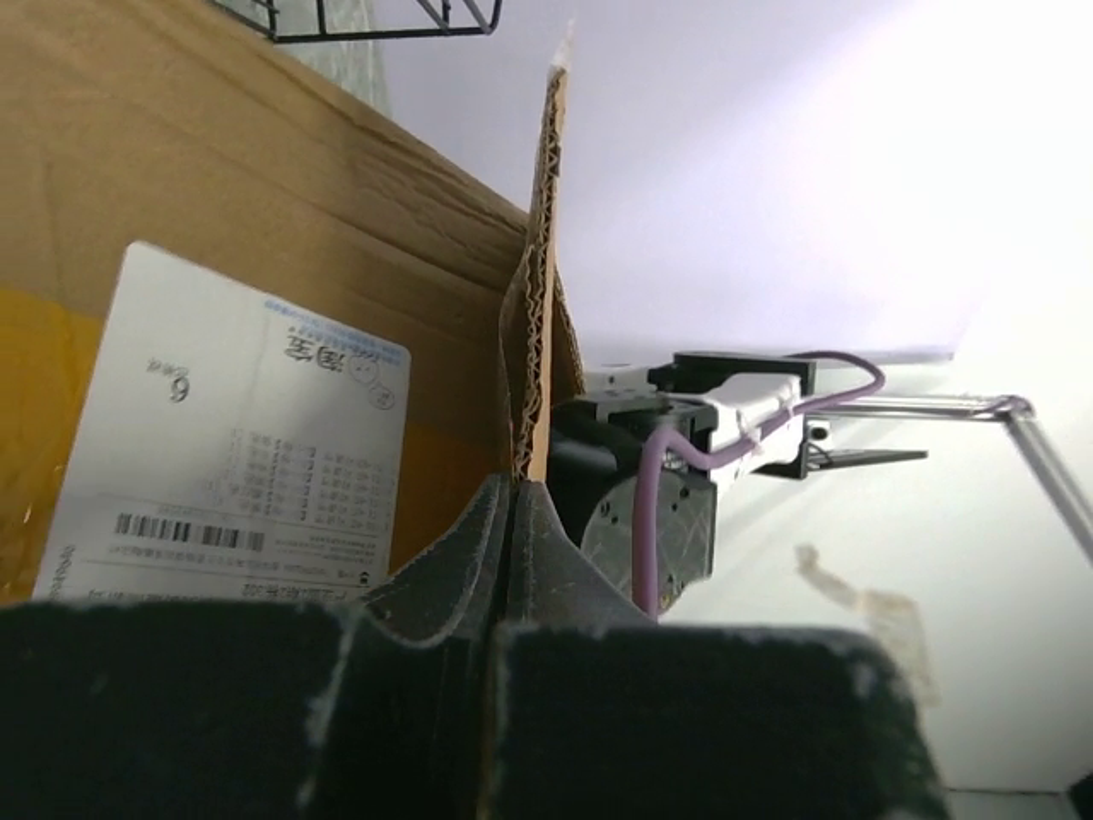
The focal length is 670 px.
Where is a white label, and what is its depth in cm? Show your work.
Position in the image: (233, 474)
Edge pixels: (82, 418), (394, 502)
Span in pixels = √((394 - 82)² + (502 - 418)²) = 323 px
Real span ≈ 9.8 cm
Distance = focal length × real span / span in pixels = 670 × 9.8 / 323 = 20.3 cm
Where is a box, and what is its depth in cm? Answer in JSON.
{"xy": [161, 128], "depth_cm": 21.4}
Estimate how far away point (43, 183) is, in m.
0.19
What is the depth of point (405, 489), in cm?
24.6
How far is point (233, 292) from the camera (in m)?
0.22
